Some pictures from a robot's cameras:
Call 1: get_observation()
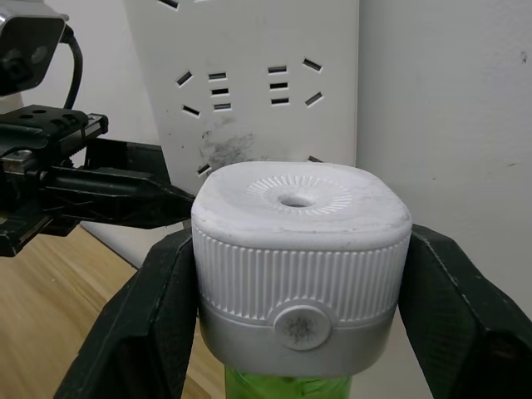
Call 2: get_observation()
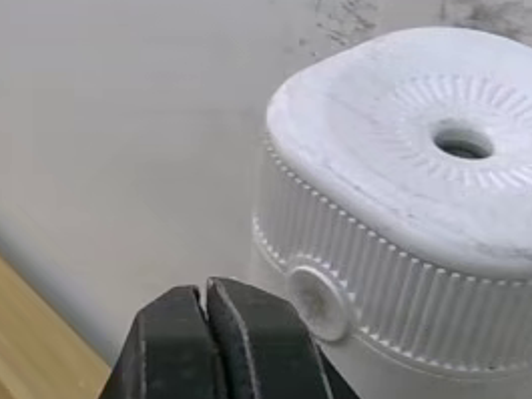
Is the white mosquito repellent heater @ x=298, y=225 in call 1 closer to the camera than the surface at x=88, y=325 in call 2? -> yes
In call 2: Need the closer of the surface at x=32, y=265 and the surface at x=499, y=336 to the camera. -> the surface at x=499, y=336
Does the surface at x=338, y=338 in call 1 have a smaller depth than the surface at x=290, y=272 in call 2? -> yes
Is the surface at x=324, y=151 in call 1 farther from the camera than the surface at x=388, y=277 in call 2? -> yes
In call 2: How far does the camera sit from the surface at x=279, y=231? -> 12.6 centimetres
